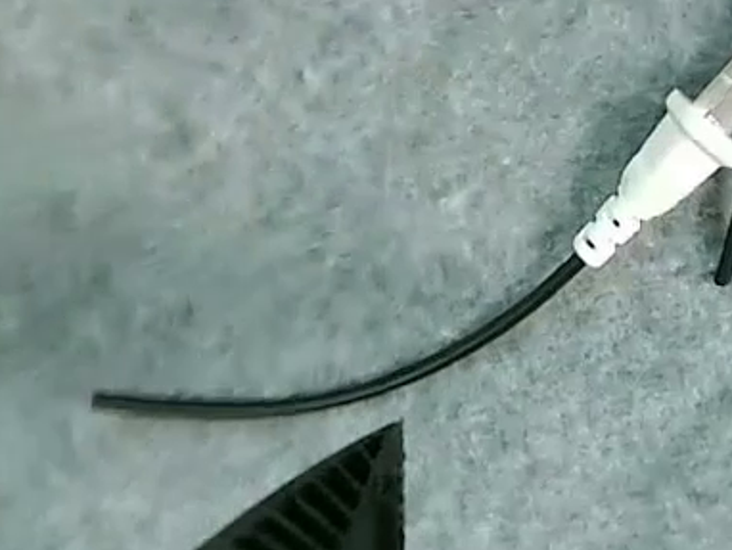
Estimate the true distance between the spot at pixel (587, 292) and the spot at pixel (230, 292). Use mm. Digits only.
83
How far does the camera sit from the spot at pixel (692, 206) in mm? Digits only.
182
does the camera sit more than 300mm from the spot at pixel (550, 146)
Nope.
